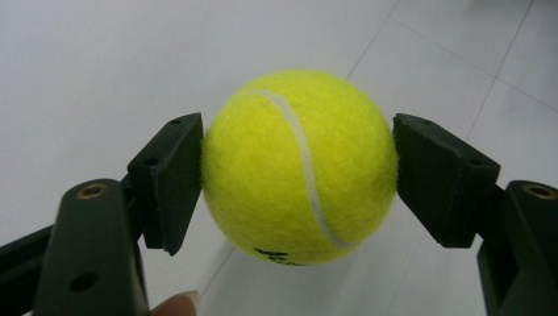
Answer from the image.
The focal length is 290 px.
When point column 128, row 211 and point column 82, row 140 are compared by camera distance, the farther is point column 82, row 140.
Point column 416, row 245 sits 17 cm from the camera.
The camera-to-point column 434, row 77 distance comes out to 21 cm.
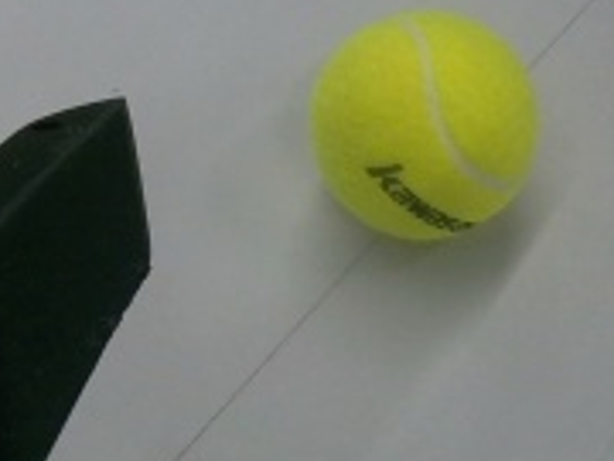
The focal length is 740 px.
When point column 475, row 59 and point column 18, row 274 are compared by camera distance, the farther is point column 475, row 59.
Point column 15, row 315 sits 8 cm from the camera.
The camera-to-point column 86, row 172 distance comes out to 9 cm.
